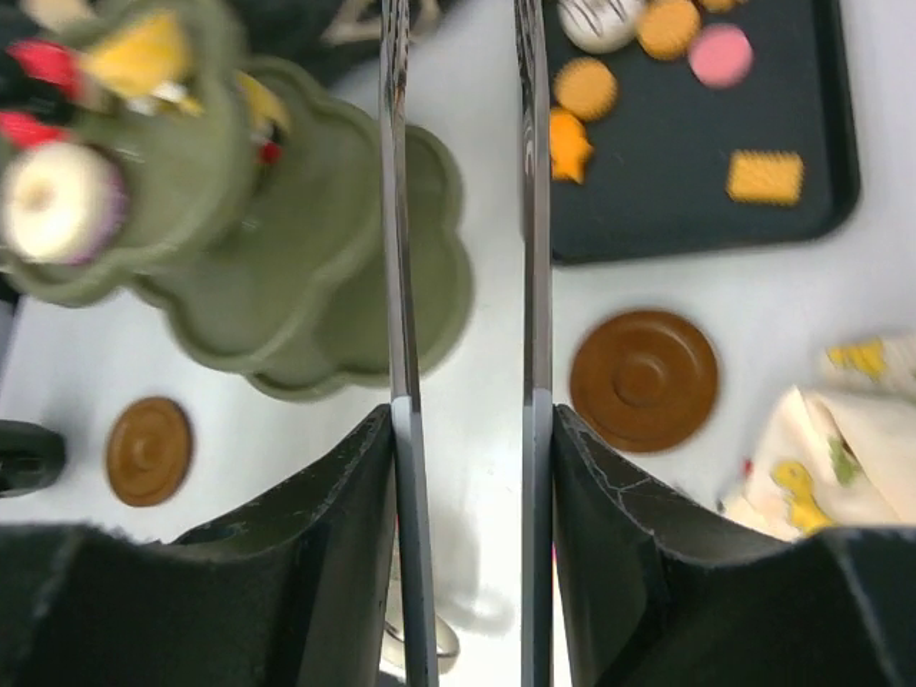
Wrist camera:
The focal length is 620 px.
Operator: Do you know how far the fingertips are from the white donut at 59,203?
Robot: Close to 29.8 cm.
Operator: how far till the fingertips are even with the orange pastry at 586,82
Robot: Roughly 41.3 cm ahead of the tips.
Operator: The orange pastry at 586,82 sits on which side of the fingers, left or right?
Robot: Easy: right.
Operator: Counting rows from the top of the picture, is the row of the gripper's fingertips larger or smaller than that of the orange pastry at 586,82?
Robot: The row number is larger for the gripper's fingertips.
